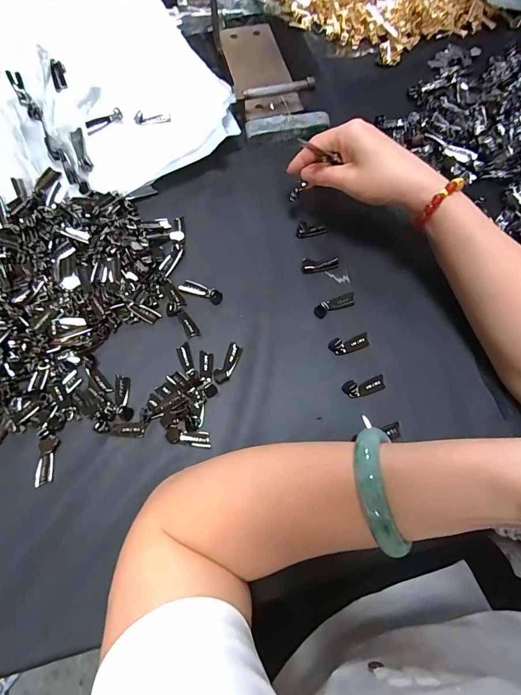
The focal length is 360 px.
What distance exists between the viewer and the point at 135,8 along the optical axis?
401 mm

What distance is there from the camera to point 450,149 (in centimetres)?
39.9

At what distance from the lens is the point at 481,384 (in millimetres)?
318

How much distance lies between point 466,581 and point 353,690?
234mm

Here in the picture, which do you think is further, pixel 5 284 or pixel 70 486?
pixel 5 284

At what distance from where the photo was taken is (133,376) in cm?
32.0

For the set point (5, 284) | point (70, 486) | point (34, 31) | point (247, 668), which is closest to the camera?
point (247, 668)

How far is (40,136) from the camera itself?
0.349 meters

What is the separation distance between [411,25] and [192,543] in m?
0.640

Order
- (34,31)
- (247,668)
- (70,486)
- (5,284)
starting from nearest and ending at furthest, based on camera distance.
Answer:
(247,668) → (70,486) → (5,284) → (34,31)

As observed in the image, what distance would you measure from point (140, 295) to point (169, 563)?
22.7 cm

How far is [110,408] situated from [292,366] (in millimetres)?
162

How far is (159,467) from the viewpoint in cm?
29.3

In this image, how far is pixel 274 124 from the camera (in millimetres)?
407

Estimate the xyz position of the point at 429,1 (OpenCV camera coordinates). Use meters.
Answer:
(0.220, -0.451, 0.469)

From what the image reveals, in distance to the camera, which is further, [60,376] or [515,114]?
[515,114]

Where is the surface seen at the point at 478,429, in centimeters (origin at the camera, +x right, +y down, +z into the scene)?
(18.3, 6.9, 30.3)

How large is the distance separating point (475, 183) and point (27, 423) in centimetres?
50.7

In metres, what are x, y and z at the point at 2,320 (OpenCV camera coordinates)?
(-0.232, -0.025, 0.323)

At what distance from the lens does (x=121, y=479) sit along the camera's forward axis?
289 millimetres

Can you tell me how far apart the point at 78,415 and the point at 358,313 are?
0.872ft

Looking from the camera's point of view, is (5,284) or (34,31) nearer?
(5,284)

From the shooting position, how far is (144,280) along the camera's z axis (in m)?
0.344
